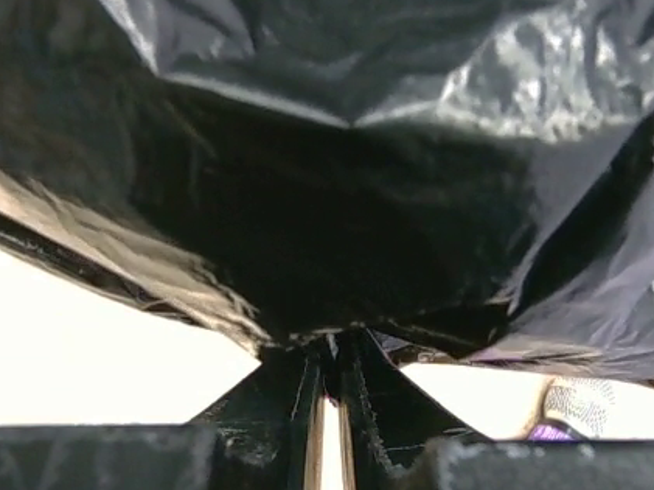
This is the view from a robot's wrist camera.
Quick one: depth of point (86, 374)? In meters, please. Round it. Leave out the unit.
0.33

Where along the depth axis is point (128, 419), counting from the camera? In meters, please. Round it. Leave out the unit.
0.33

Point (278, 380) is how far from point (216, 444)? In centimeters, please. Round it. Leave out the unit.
6

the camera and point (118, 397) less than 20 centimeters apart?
No

